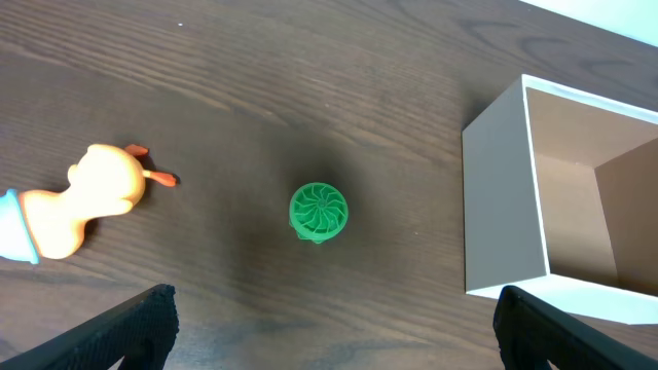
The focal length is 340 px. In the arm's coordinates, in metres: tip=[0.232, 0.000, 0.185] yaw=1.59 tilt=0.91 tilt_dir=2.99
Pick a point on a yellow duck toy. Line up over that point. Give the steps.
Yellow duck toy: pixel (104, 193)
Going straight down, the gripper lands at: (275, 326)
Offset right in the image ≈ -0.137 m
Offset up in the image ≈ 0.087 m
Image right, in the arm's axes = (cos(yaw), sin(yaw)) = (cos(1.59), sin(1.59)) = (-0.019, 1.000)
Image up, in the arm's axes = (-sin(yaw), cos(yaw)) = (-1.000, -0.019)
Move = offset right × image right + offset up × image up = -0.137 × (-0.019, 1.000) + 0.087 × (-1.000, -0.019) = (-0.084, -0.139) m
New position = tip + move = (0.232, 0.000) + (-0.084, -0.139) = (0.148, -0.139) m
Distance to move = √((-0.084)² + (-0.139)²) = 0.162 m
Already lined up (within 0.02 m)? 0.162 ≥ 0.02, so no
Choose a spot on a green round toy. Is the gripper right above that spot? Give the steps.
Green round toy: pixel (319, 205)
Going straight down, the gripper lands at: (275, 326)
Offset right in the image ≈ 0.028 m
Offset up in the image ≈ 0.097 m
Image right, in the arm's axes = (cos(yaw), sin(yaw)) = (cos(1.59), sin(1.59)) = (-0.019, 1.000)
Image up, in the arm's axes = (-sin(yaw), cos(yaw)) = (-1.000, -0.019)
Move = offset right × image right + offset up × image up = 0.028 × (-0.019, 1.000) + 0.097 × (-1.000, -0.019) = (-0.098, 0.026) m
New position = tip + move = (0.232, 0.000) + (-0.098, 0.026) = (0.134, 0.026) m
Distance to move = √((-0.098)² + 0.026²) = 0.101 m
Lined up (within 0.02 m)? 0.101 ≥ 0.02, so no
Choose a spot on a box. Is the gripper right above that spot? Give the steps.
Box: pixel (560, 143)
Going straight down, the gripper lands at: (275, 326)
Offset right in the image ≈ 0.302 m
Offset up in the image ≈ 0.194 m
Image right, in the arm's axes = (cos(yaw), sin(yaw)) = (cos(1.59), sin(1.59)) = (-0.019, 1.000)
Image up, in the arm's axes = (-sin(yaw), cos(yaw)) = (-1.000, -0.019)
Move = offset right × image right + offset up × image up = 0.302 × (-0.019, 1.000) + 0.194 × (-1.000, -0.019) = (-0.200, 0.298) m
New position = tip + move = (0.232, 0.000) + (-0.200, 0.298) = (0.032, 0.298) m
Distance to move = √((-0.200)² + 0.298²) = 0.359 m
Lined up (within 0.02 m)? 0.359 ≥ 0.02, so no
